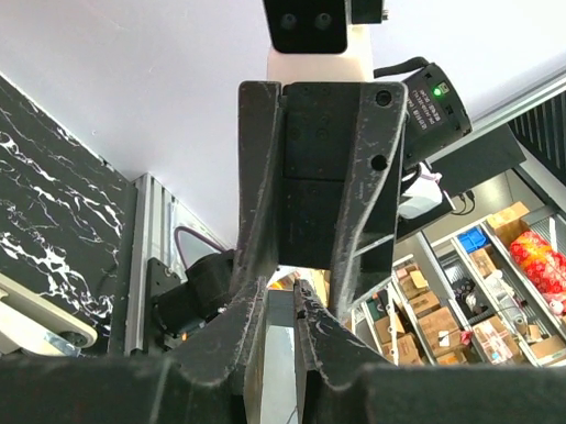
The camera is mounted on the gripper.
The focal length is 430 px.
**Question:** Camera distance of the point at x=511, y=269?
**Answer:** I'd estimate 363.6 cm.

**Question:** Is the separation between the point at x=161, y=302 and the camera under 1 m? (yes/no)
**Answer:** Yes.

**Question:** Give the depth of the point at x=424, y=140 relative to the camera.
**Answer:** Close to 28.6 cm.

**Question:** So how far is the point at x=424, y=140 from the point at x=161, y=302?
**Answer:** Around 43.5 cm, point to point.

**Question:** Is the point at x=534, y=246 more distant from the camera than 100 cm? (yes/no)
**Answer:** Yes.

